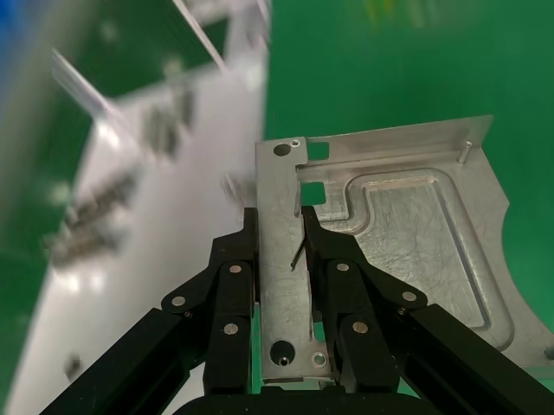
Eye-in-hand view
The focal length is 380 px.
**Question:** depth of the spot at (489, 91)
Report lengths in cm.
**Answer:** 38.8 centimetres.

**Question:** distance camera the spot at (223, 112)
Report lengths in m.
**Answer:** 0.667 metres.

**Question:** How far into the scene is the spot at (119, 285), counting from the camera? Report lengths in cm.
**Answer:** 57.2 centimetres.

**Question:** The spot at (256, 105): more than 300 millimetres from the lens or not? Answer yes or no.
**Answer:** Yes.

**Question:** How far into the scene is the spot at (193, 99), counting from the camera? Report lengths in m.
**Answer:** 0.707 metres.

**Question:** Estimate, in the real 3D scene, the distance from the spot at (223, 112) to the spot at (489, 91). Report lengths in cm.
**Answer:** 41.7 centimetres.

